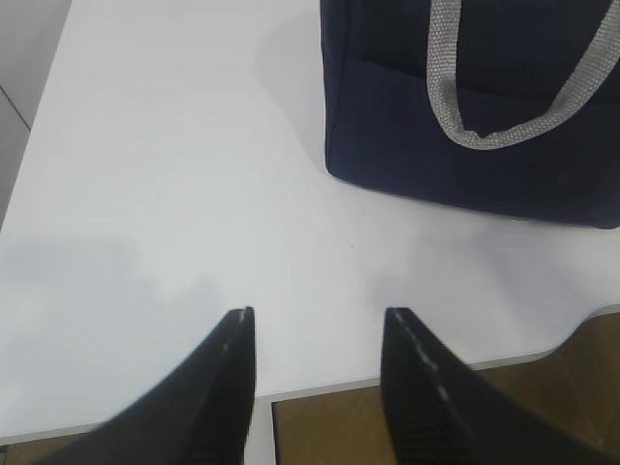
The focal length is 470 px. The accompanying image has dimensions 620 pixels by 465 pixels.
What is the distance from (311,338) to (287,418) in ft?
0.129

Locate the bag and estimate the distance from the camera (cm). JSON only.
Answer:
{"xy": [484, 108], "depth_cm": 22.7}

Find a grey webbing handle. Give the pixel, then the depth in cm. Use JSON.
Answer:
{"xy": [502, 139], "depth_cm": 22.6}

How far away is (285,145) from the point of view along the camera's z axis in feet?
1.074

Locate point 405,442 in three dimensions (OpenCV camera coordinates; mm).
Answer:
(19, 45, 98)

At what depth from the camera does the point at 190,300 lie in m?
0.252

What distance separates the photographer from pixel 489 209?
0.919ft

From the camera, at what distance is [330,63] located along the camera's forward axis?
248 mm

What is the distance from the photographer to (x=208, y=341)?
98mm

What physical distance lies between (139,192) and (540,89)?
23.1 centimetres

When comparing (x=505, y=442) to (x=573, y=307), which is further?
(x=573, y=307)

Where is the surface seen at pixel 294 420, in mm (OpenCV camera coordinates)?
(-9, 93, 220)

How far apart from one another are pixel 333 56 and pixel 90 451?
21.5 cm

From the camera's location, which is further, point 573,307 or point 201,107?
point 201,107

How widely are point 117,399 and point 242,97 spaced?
226mm

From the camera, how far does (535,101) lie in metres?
0.224

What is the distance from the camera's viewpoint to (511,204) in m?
0.273

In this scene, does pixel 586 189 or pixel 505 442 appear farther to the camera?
pixel 586 189

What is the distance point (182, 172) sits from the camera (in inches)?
12.17
